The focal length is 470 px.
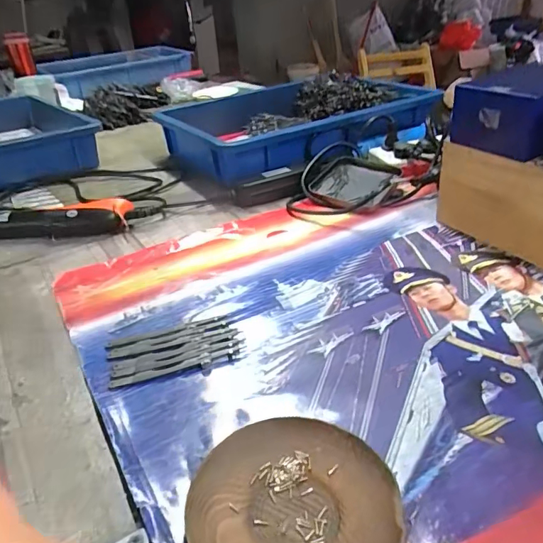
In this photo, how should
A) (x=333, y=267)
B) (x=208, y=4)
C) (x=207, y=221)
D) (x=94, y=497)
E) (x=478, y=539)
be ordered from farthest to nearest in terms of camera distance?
(x=208, y=4) > (x=207, y=221) > (x=333, y=267) > (x=94, y=497) > (x=478, y=539)

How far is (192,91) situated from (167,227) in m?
0.75

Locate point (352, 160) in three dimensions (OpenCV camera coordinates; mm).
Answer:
(116, -159, 681)

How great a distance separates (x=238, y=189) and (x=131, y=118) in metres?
0.58

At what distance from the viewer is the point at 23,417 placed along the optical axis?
35.2 centimetres

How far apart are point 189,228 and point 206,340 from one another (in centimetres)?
23.1

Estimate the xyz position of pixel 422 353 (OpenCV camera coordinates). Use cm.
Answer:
(12.0, 6.5, 37.8)

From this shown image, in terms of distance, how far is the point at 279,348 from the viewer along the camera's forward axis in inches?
15.70

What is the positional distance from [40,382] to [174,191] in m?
0.41

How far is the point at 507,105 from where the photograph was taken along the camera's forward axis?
0.43 metres

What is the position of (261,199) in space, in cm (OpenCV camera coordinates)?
(-1.3, -9.8, 64.8)

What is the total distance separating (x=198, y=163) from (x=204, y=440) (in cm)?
55.9

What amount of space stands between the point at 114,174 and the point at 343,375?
0.58 metres

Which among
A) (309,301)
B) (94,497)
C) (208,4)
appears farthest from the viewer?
(208,4)

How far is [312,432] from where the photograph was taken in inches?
12.15

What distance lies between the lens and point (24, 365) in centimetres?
40.4

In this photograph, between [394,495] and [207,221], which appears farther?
[207,221]

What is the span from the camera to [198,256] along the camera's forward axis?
54.5 centimetres

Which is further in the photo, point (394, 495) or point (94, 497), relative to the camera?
point (94, 497)

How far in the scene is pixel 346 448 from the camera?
0.975ft

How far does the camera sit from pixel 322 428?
0.31m

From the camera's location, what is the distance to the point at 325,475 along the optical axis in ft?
0.94

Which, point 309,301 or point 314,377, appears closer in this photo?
point 314,377
